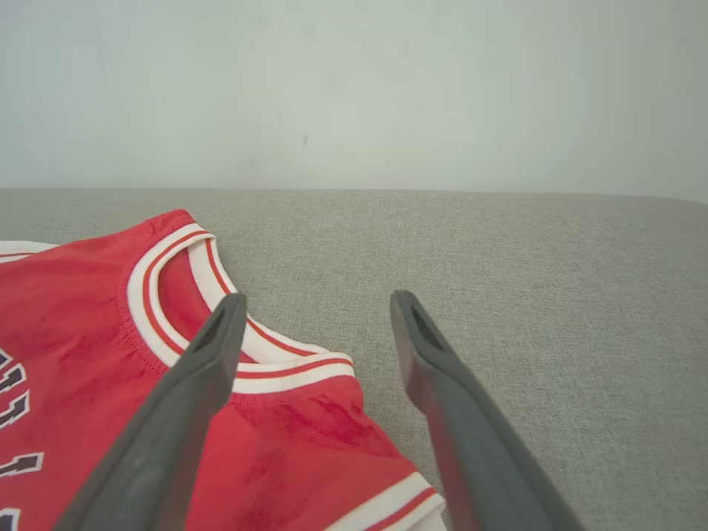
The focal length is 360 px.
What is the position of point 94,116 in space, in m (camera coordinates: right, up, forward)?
(-0.388, 0.225, 0.523)

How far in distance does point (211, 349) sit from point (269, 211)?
0.283 meters

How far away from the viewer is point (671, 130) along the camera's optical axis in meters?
0.478

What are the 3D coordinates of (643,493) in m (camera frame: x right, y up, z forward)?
(0.130, -0.102, 0.153)

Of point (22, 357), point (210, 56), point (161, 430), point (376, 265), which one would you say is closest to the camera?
point (161, 430)

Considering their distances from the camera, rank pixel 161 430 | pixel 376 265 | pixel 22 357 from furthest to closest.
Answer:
pixel 376 265 > pixel 22 357 > pixel 161 430

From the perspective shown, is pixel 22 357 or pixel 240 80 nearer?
pixel 22 357

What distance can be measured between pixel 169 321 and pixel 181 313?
1.2cm

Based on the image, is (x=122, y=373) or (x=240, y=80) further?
(x=240, y=80)

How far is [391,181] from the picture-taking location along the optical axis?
54.8 centimetres

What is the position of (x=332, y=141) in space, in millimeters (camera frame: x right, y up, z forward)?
(-31, 176, 523)

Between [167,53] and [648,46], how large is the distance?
0.584 metres

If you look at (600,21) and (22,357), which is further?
(600,21)

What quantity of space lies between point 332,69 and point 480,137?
0.701 feet

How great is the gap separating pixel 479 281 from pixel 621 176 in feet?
1.331

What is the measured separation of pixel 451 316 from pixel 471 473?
0.178m

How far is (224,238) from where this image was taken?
306mm

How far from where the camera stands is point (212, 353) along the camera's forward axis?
82 mm

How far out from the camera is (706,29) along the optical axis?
0.413 metres

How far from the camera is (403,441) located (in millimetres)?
170

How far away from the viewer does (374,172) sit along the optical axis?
545 millimetres

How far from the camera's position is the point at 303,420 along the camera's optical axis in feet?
0.553

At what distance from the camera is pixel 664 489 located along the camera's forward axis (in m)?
0.154
